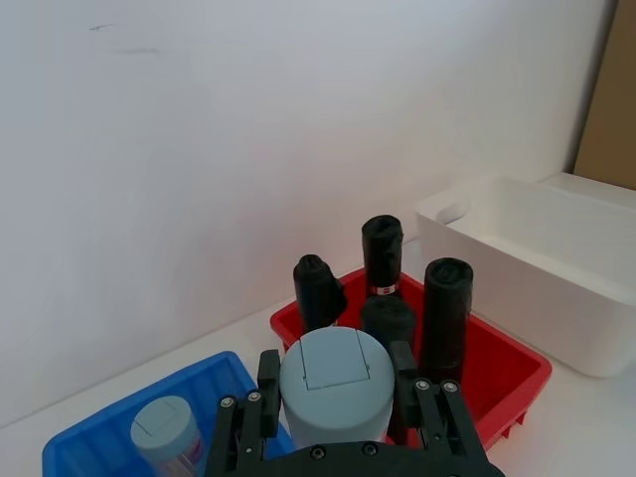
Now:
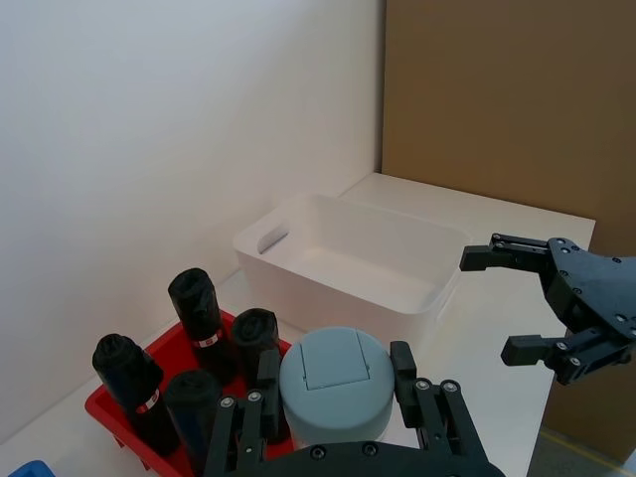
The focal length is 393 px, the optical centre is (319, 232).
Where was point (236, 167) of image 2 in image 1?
[424, 138]
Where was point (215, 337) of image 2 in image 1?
[392, 287]
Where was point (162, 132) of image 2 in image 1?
[368, 90]
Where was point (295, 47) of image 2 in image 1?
[506, 20]
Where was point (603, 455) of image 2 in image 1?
out of view
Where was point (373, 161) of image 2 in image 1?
[564, 162]
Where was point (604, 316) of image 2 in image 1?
out of view
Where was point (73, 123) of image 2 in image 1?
[300, 69]
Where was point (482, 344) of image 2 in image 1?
out of view
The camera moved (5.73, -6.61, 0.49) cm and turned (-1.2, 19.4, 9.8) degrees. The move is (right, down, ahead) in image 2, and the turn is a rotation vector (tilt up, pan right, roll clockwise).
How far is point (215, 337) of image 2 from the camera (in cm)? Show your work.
Match in image 1: (392, 287)
Lens distortion: small
Without the rotation = (392, 287) rotated by (1.2, -19.4, -9.8) degrees = (266, 276)
Parallax in y = 276 − 337 = -61 px
Pixels from centre = 276 − 232 = 44 px
Depth = (focal length × move down − pixels from centre × move ahead) ÷ parallax = (393 × (-6.61) − 44 × 0.49) ÷ (-61) = (-2597.73 − 21.56) ÷ (-61) = -2619.29 ÷ (-61) = 42.9 cm
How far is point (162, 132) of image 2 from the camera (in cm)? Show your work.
Match in image 1: (368, 90)
Lens distortion: small
Without the rotation = (368, 90) rotated by (1.2, -19.4, -9.8) degrees = (207, 82)
Parallax in y = 82 − 132 = -50 px
Pixels from centre = 82 − 232 = -150 px
Depth = (focal length × move down − pixels from centre × move ahead) ÷ parallax = (393 × (-6.61) − (-150) × 0.49) ÷ (-50) = (-2597.73 − (-73.5)) ÷ (-50) = -2524.23 ÷ (-50) = 50.5 cm
